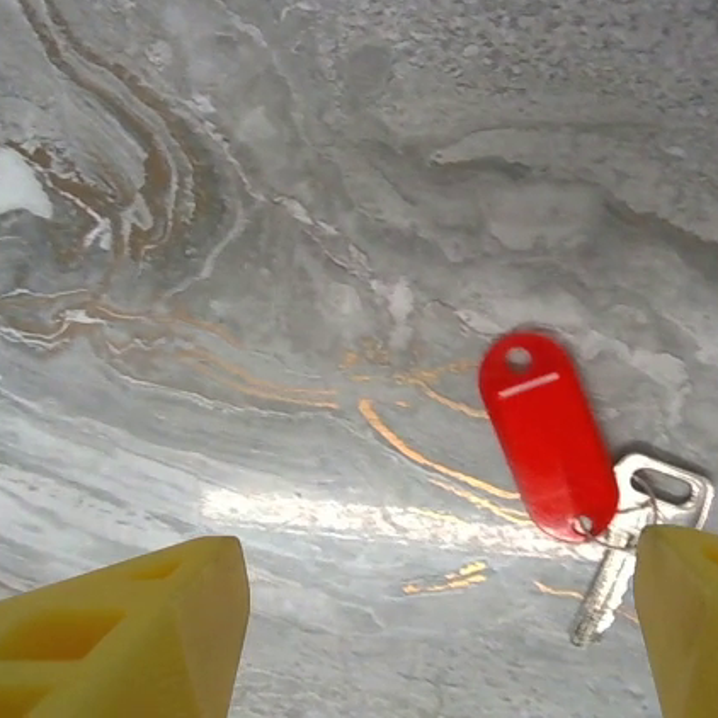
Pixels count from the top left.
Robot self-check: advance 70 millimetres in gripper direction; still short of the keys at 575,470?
No
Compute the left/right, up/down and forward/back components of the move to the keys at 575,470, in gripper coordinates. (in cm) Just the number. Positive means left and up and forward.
-3.1, -2.4, 5.0
